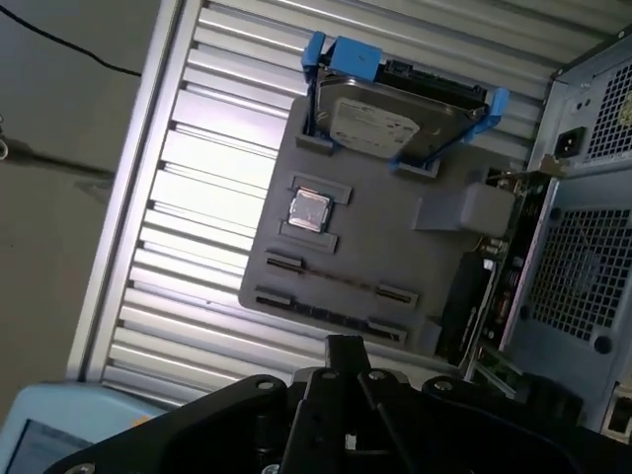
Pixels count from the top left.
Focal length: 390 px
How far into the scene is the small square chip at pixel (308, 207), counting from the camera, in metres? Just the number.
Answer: 0.357
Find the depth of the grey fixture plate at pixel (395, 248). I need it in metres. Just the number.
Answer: 0.371
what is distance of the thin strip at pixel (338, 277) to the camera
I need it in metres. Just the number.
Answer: 0.370
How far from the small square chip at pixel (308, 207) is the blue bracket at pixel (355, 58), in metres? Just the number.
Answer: 0.162
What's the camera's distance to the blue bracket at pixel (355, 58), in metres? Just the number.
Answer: 0.214
